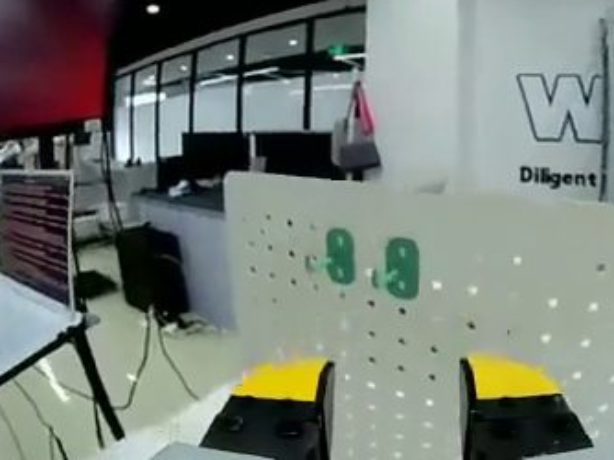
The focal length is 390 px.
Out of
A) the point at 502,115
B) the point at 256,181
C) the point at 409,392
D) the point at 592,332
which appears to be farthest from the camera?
the point at 502,115

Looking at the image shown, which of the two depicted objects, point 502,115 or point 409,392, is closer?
point 409,392

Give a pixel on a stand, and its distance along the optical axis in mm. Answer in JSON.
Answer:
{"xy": [92, 376], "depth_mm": 738}

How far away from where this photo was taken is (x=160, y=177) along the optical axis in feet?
8.763

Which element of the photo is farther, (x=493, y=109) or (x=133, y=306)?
(x=133, y=306)

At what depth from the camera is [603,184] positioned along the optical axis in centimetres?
191.1

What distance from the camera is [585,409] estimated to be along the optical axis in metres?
0.193

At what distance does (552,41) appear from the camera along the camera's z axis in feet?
6.385

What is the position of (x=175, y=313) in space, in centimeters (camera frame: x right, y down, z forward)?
(-89.3, 56.6, 246.9)

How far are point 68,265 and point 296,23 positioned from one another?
12.847ft

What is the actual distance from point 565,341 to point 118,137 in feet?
21.932

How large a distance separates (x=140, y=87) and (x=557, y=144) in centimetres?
601.6

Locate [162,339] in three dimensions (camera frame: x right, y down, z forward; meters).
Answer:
(-0.917, 0.685, 2.245)

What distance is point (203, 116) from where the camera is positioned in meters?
4.918

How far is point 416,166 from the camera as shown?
2.483m

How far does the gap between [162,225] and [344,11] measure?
2582 millimetres

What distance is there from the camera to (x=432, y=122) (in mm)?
2350

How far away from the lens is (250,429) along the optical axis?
7.1 centimetres
